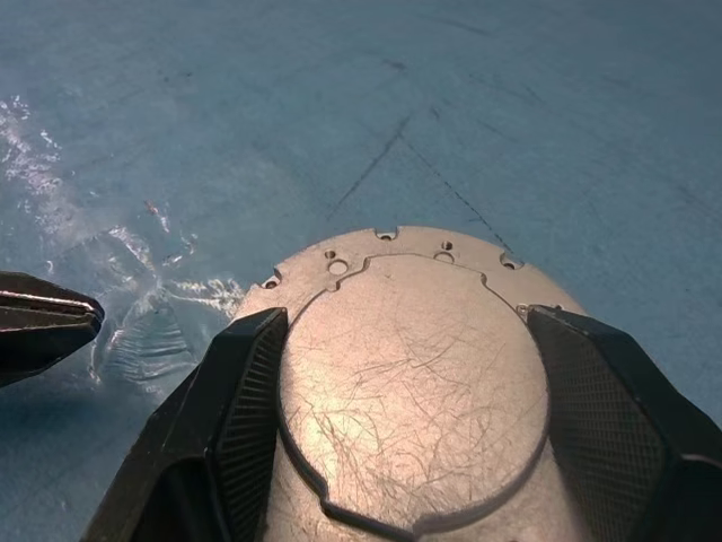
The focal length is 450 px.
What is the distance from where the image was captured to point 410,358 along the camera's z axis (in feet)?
0.305

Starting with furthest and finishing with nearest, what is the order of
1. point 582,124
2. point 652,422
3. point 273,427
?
point 582,124
point 273,427
point 652,422

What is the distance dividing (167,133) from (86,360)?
0.109m

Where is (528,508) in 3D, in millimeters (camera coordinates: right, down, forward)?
(31, 42, 78)

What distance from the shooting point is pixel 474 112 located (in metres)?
0.223

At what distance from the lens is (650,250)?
176 millimetres

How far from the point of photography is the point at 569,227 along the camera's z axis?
0.181 meters

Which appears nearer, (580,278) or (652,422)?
(652,422)

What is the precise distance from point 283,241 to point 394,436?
10.4 centimetres

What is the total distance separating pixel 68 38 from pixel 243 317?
0.237 m

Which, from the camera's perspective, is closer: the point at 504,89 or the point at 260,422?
the point at 260,422

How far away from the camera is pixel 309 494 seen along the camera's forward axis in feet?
0.262

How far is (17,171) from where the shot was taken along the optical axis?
0.596 ft

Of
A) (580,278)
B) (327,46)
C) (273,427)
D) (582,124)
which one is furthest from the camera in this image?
(327,46)

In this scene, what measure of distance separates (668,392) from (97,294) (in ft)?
0.526

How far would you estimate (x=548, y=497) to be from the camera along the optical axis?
8.0cm

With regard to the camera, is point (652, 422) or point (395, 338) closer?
point (652, 422)

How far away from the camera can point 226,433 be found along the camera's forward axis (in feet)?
0.214

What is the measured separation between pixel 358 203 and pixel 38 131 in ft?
0.480

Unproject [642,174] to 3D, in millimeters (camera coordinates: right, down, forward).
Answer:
(132, -45, 202)

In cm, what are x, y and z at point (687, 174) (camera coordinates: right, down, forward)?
(15.4, -4.5, 20.4)

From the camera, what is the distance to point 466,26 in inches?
10.84

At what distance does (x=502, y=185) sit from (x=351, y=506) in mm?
155
